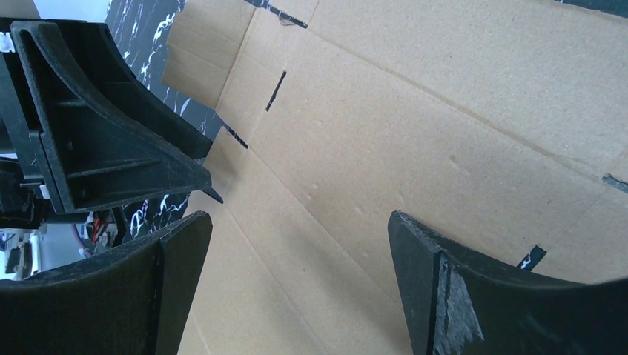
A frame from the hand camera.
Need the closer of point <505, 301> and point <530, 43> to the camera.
Point <505, 301>.
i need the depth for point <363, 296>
6.3 inches.
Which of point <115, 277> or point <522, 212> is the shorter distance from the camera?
Point <115, 277>.
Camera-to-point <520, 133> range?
4.9 inches.
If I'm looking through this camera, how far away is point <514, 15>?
5.1 inches.
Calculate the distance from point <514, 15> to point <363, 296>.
5.6 inches.
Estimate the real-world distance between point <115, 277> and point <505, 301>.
3.4 inches.
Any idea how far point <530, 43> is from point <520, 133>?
1.4 inches.
